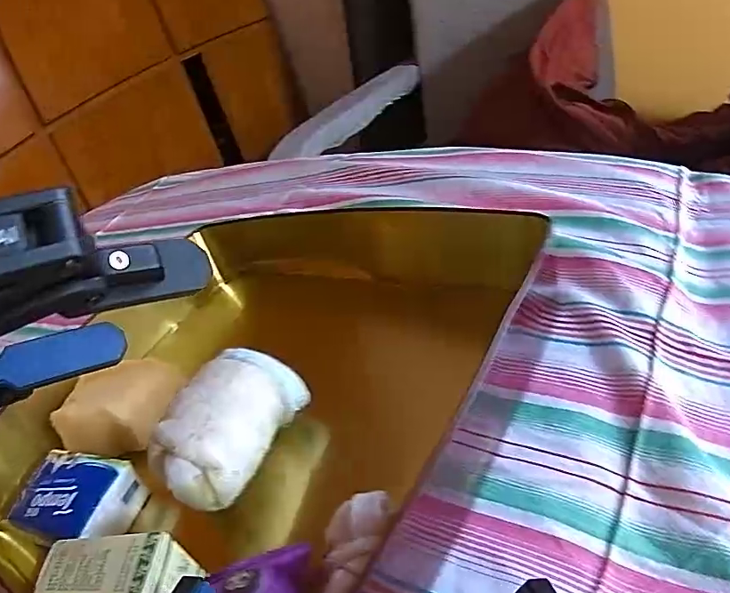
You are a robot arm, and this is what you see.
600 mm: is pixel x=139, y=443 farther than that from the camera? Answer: No.
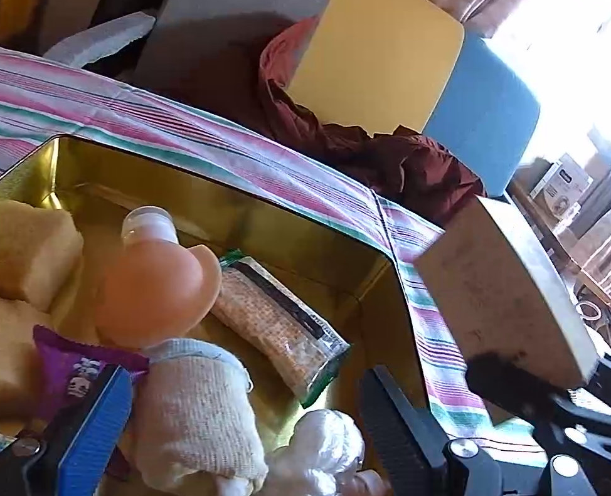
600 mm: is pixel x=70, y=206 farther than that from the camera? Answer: No.
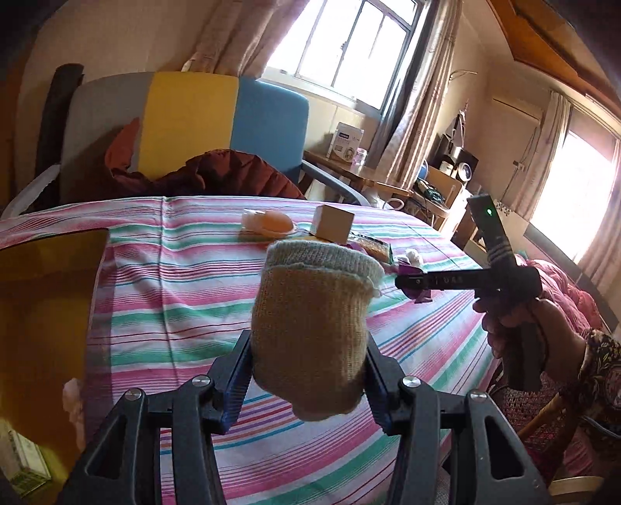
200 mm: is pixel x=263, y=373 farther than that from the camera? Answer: No.
